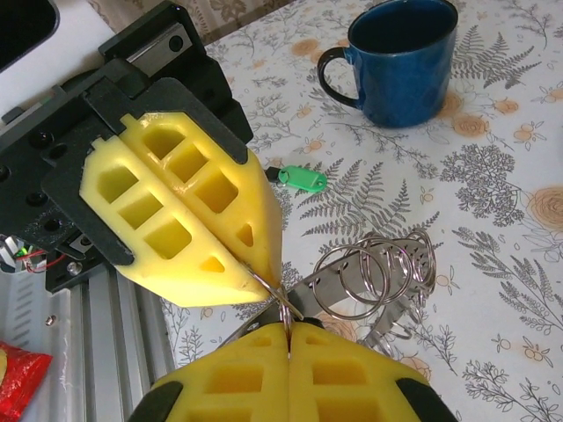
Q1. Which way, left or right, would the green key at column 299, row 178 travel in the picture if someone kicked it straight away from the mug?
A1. Left

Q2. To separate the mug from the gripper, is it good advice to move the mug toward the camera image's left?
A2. No

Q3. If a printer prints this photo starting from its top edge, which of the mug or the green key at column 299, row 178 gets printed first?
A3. The mug

